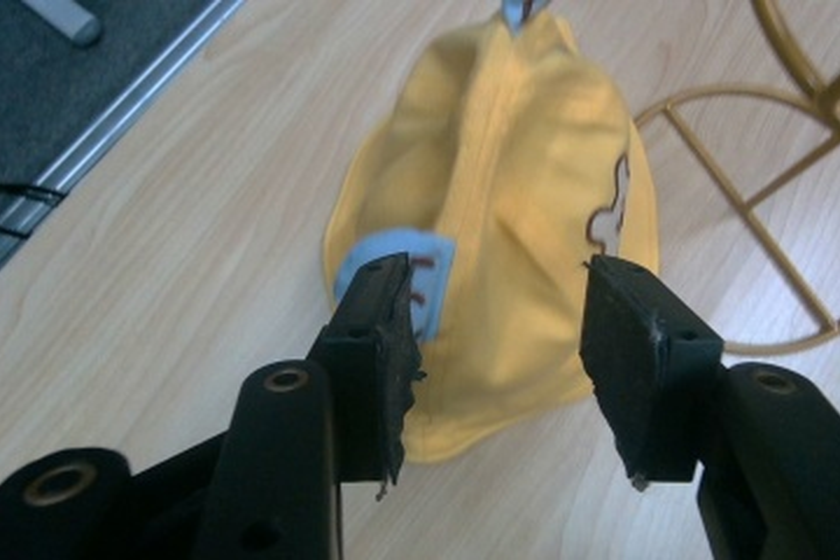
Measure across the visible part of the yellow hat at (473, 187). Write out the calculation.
True span ≈ 17.8 cm
Edge pixels: (418, 65), (569, 401)
Span in pixels = √((569 - 418)² + (401 - 65)²) = 368 px
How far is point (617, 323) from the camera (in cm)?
9.0
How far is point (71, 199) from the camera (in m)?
0.320
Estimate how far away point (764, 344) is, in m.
0.266
